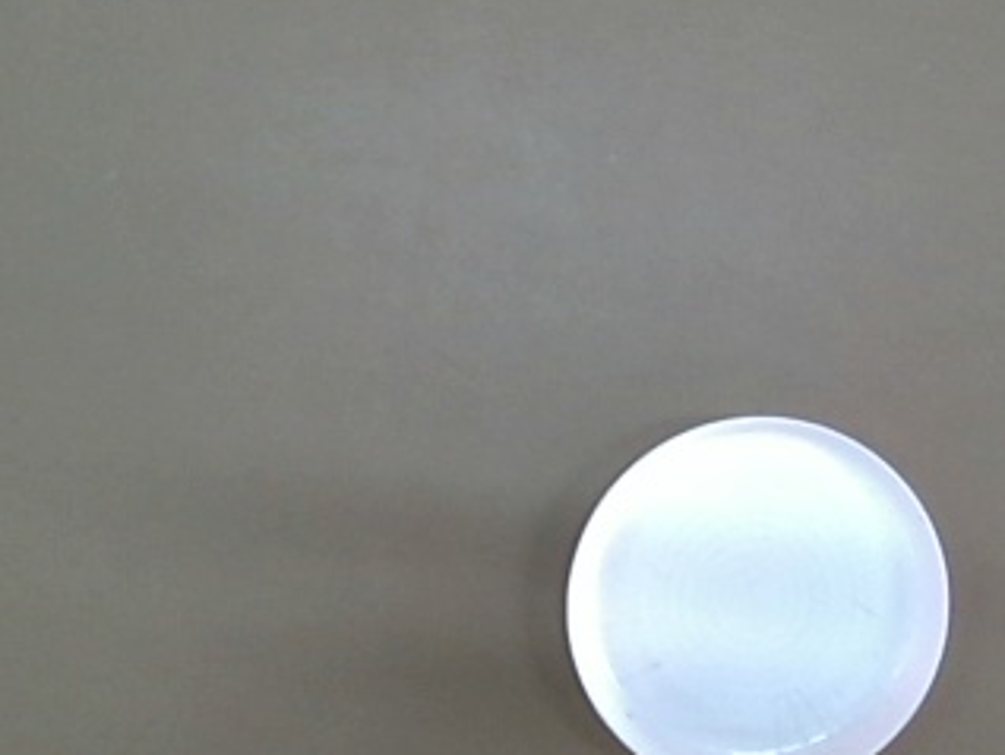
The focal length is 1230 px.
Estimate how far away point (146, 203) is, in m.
0.59
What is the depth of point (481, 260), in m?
0.60
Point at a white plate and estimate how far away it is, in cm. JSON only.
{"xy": [756, 604], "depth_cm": 60.6}
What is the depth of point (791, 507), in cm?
60.3
